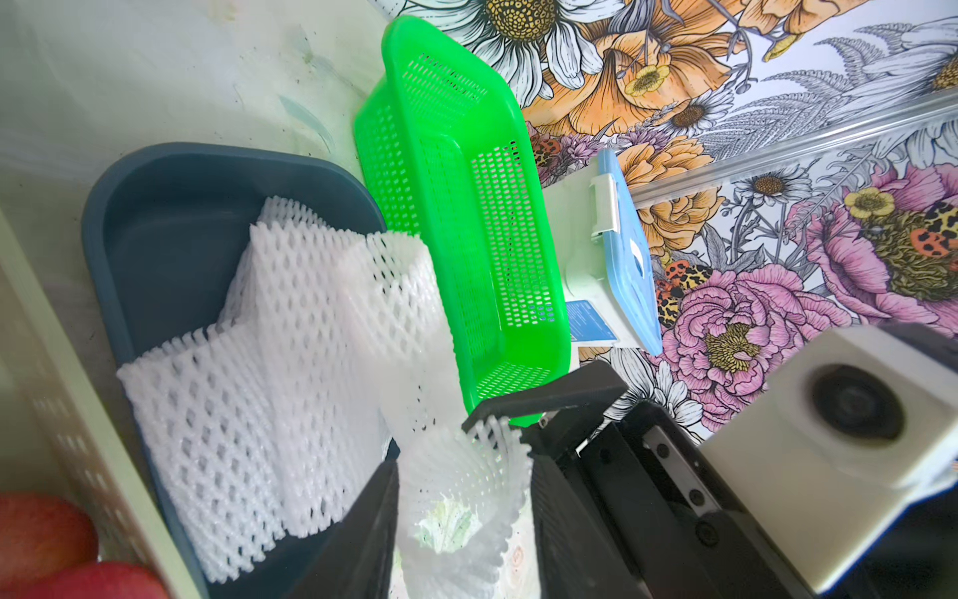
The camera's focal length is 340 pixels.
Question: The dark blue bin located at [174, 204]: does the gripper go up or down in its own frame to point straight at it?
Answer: Up.

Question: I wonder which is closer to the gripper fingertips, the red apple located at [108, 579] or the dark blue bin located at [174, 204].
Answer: The red apple.

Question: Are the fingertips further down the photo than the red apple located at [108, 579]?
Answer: No.

